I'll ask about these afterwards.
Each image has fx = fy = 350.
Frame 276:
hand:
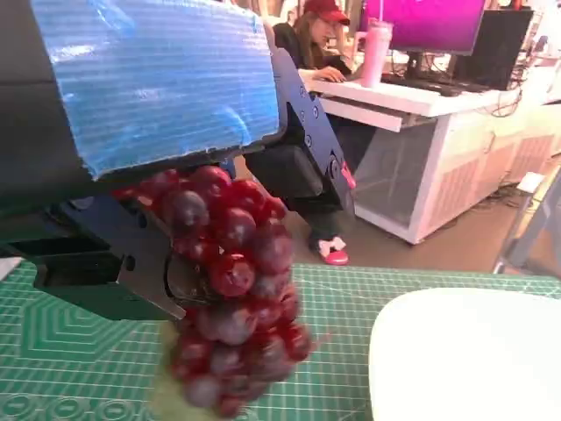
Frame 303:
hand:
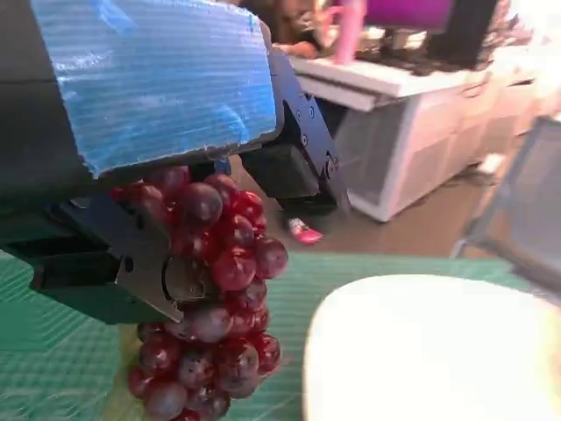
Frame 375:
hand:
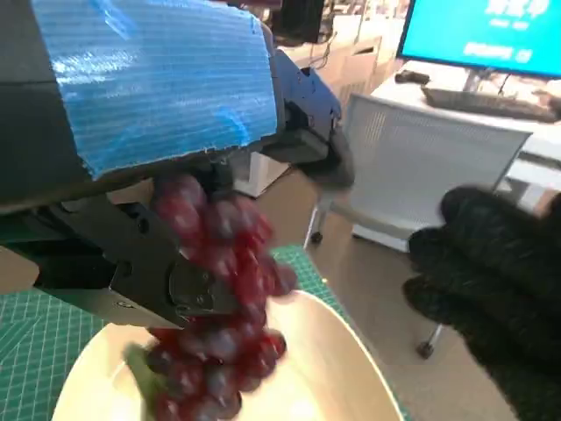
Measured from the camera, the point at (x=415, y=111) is 0.92 m away.
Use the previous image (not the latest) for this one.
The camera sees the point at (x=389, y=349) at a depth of 0.29 m.
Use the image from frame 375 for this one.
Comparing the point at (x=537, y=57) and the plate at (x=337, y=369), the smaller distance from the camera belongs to the plate at (x=337, y=369).
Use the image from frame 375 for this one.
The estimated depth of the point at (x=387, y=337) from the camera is 1.35 m.
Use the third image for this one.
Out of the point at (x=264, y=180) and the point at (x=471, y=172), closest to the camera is the point at (x=471, y=172).
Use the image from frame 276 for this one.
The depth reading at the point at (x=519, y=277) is 0.39 m.
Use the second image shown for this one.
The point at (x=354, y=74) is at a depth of 1.53 m.
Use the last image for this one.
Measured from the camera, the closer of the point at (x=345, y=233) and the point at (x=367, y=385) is the point at (x=367, y=385).
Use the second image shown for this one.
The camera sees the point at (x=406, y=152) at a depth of 1.80 m.
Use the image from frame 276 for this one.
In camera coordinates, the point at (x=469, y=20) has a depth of 1.62 m.
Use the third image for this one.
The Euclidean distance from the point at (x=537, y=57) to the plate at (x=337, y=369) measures 1.34 m.
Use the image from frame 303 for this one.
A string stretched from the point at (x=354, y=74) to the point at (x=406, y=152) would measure 0.52 m.
